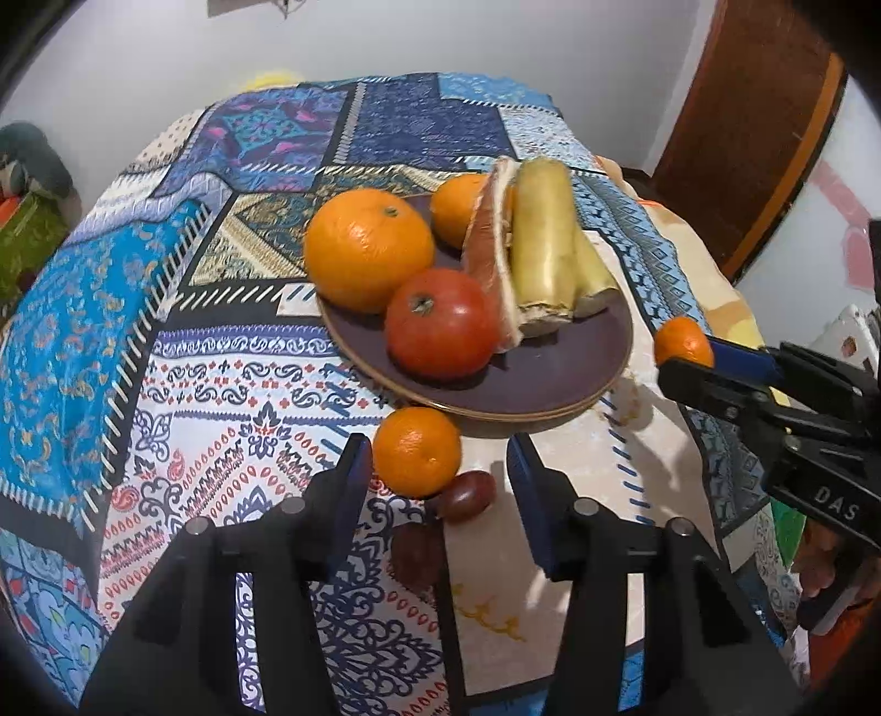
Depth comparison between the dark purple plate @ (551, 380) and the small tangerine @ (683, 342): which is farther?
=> dark purple plate
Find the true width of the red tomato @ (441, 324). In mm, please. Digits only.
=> 47
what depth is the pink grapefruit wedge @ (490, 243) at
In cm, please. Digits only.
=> 16.1
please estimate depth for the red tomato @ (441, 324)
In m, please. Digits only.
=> 0.129
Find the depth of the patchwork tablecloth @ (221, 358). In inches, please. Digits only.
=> 6.2
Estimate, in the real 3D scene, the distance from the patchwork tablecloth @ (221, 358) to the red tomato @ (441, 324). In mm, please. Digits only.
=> 124
